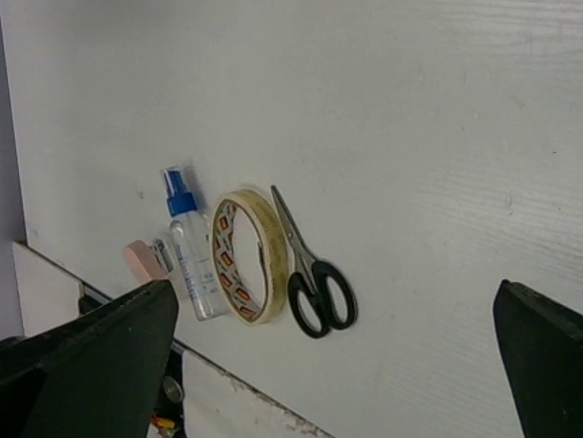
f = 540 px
> What is the distance between the surface at <572, 388> and the surface at <498, 103>, measured point to point?
1. 208 millimeters
2. 48 millimeters
3. 128 millimeters
4. 79 millimeters
1
> How far apart are the surface at <157, 213> and the surface at <103, 202> in real space, point to point?
1. 101 millimeters
2. 56 millimeters
1
> Has the surface at <155, 186> got more than 1200 millimeters of space between it and the camera?
1. No
2. Yes
1
> Which one is more distant from the lens: the surface at <103, 202> or the surface at <381, 243>?
1. the surface at <103, 202>
2. the surface at <381, 243>
1
> Estimate how far the surface at <544, 147> lies from the surface at <381, 243> in the physical scene.
1. 120 millimeters
2. 83 millimeters
1
> Which sits in front relative to the camera, the surface at <157, 213> or the surface at <544, 147>?
1. the surface at <544, 147>
2. the surface at <157, 213>
1
